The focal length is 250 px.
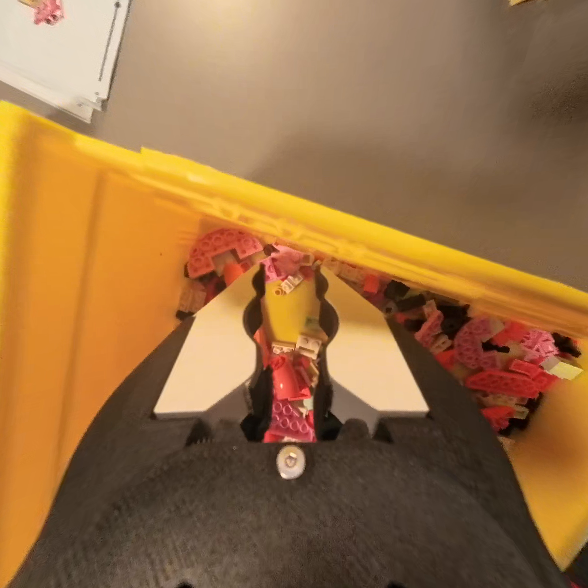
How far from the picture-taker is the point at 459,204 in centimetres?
15.5

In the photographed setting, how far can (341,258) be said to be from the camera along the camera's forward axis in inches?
4.50

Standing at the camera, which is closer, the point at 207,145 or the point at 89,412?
the point at 89,412

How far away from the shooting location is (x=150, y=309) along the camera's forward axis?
0.140 meters

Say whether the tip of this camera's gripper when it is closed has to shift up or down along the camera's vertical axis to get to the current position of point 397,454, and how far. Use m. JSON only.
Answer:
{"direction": "down", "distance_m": 0.049}

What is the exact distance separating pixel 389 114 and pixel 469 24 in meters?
0.059

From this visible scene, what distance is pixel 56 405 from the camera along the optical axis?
10.1cm

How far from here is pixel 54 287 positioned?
0.084 metres

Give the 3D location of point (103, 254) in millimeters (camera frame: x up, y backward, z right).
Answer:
(15, -98, -75)

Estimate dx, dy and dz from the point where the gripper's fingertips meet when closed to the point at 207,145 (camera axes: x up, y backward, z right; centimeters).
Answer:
(7.7, -0.1, -5.4)

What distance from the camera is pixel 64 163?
7.3cm

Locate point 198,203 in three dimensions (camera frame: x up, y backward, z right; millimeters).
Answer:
(34, -94, -36)

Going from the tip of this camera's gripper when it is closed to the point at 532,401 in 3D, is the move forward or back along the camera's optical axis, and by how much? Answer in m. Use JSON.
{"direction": "forward", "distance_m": 0.022}

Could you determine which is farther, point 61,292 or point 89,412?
point 89,412

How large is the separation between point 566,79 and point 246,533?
0.249 metres

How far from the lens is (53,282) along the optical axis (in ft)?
0.273

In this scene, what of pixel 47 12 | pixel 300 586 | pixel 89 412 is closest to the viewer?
pixel 300 586

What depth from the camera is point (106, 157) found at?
0.068 meters

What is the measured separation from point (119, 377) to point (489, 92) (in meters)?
0.262

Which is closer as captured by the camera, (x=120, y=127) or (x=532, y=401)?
(x=120, y=127)

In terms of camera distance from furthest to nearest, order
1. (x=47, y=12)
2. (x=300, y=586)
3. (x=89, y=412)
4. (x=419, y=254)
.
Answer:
(x=47, y=12) > (x=89, y=412) > (x=419, y=254) > (x=300, y=586)

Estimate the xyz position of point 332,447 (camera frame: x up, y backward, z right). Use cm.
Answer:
(-3.3, -5.3, 0.8)

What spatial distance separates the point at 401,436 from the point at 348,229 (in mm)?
51

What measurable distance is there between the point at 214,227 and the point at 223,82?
0.274ft

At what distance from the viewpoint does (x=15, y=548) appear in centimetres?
9.9

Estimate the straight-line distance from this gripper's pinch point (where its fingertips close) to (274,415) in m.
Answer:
0.107
